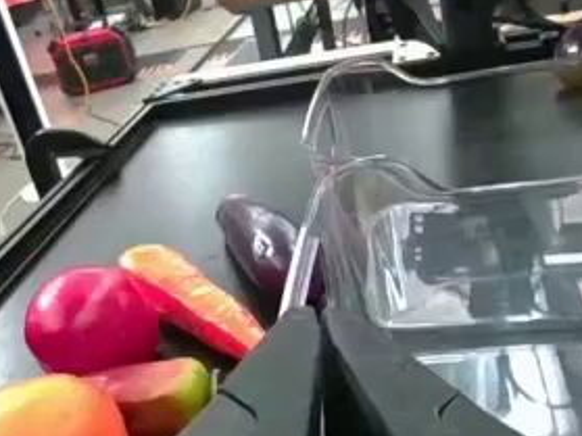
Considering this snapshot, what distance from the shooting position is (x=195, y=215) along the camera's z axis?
0.539 m

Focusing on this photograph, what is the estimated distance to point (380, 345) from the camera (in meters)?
0.090

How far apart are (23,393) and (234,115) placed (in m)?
0.516

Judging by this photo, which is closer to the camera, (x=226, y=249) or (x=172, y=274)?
(x=172, y=274)

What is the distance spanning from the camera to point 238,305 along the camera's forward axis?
1.199 feet

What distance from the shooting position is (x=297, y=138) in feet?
2.123

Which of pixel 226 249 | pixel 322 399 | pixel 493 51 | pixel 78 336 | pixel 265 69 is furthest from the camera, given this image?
pixel 265 69

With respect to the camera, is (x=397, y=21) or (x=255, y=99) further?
(x=255, y=99)

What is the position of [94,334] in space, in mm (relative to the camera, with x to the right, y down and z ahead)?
(-101, 60, 342)

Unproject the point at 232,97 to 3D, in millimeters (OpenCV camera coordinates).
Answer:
(-69, -141, 790)

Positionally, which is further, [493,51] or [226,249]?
[493,51]

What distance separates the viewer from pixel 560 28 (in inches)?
26.90

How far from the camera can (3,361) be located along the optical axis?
0.406 metres

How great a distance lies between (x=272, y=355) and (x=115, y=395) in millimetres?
240

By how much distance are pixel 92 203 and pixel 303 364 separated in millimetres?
560

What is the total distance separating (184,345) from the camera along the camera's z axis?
0.383 metres

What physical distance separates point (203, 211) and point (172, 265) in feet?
0.486

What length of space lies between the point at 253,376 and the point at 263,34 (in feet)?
6.298

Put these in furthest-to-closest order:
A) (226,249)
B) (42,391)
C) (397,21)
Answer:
(397,21), (226,249), (42,391)

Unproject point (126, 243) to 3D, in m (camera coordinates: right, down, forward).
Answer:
(-0.129, 0.019, 0.522)

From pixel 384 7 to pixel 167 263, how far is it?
0.284 meters

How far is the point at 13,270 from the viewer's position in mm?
516

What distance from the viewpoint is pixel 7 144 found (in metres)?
4.004
